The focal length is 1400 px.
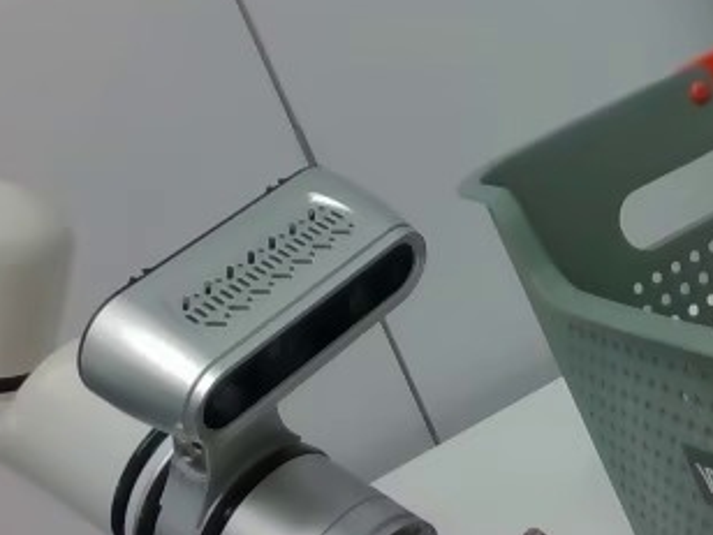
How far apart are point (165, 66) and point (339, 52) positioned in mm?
102

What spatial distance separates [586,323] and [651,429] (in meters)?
0.043

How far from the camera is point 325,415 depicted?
859 millimetres

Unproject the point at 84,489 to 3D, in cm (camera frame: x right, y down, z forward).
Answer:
(-9.0, 7.4, 48.5)

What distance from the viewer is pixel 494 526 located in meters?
0.708

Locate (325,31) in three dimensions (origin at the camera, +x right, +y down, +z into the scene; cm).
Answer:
(-1.8, -14.0, 83.5)

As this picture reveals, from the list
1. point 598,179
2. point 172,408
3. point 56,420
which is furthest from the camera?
point 598,179

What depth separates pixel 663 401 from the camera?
42.3 cm

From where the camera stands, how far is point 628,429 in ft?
1.540

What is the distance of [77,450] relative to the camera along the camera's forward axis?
1.597ft

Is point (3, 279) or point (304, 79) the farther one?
point (304, 79)

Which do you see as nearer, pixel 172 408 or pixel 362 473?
pixel 172 408

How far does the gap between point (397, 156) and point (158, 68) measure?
0.491 ft

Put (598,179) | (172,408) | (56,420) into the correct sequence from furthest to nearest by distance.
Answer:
1. (598,179)
2. (56,420)
3. (172,408)

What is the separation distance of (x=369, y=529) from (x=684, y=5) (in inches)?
22.10

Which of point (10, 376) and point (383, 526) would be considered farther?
point (10, 376)

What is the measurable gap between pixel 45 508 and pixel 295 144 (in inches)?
9.77

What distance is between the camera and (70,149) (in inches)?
31.62

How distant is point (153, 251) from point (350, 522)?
1.353 ft

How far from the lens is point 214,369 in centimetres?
40.4

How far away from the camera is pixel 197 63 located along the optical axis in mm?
817

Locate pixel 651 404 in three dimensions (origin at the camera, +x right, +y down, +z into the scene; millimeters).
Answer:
(92, 43, 432)

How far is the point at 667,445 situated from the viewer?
43.8 centimetres
